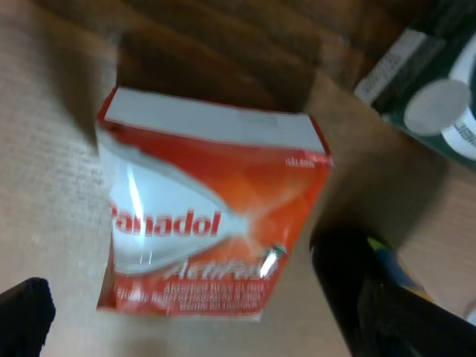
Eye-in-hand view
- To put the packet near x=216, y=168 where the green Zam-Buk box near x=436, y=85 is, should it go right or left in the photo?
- right
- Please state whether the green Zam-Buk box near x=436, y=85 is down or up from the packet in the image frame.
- up
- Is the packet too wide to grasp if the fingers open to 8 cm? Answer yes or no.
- no
